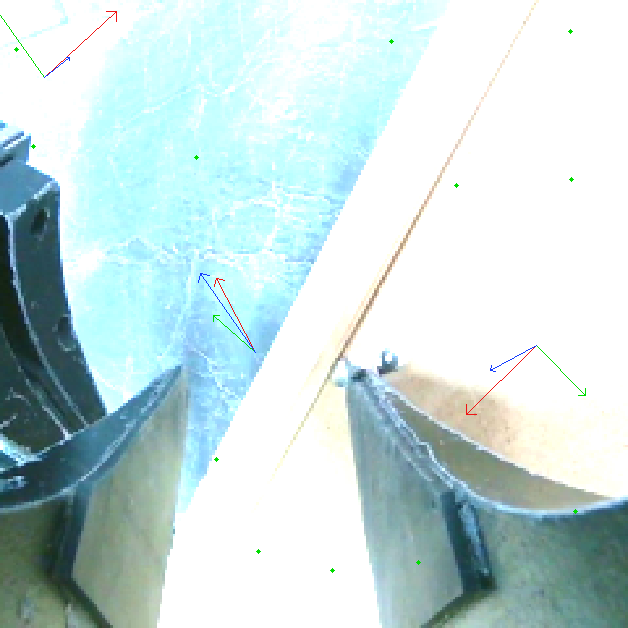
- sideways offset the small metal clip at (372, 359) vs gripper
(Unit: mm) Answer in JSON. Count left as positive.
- {"left_mm": -29}
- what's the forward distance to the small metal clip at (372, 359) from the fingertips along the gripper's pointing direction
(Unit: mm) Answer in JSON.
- {"value_mm": 8}
